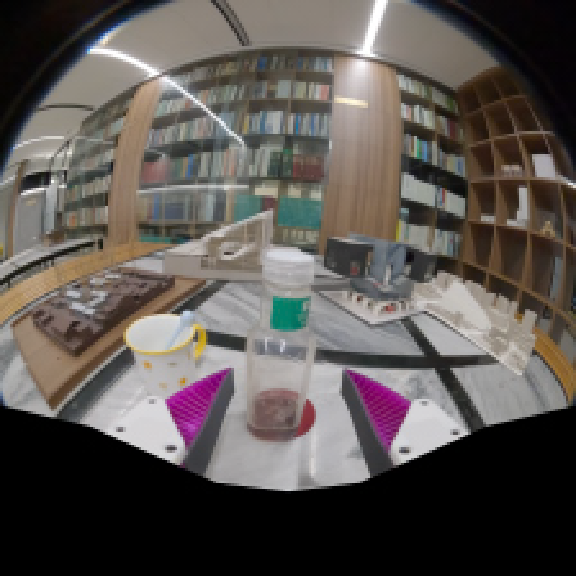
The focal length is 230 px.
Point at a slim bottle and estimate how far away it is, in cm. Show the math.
Location: (281, 348)
Edge pixels: (248, 344), (315, 344)
Size in the image = 315 - 248 = 67 px
Real size: about 5.4 cm
Distance = focal length * real size / size in the image = 230 * 5.4 / 67 = 18.5 cm
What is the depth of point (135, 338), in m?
0.24
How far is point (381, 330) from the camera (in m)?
0.52
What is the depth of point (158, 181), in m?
2.12
